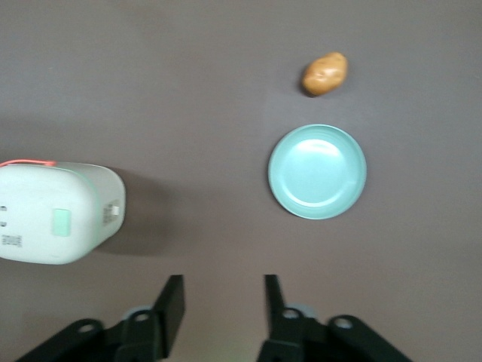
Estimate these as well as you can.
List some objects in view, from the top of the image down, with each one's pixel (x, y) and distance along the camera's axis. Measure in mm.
1. brown potato: [327, 72]; 554 mm
2. light blue plate: [315, 171]; 616 mm

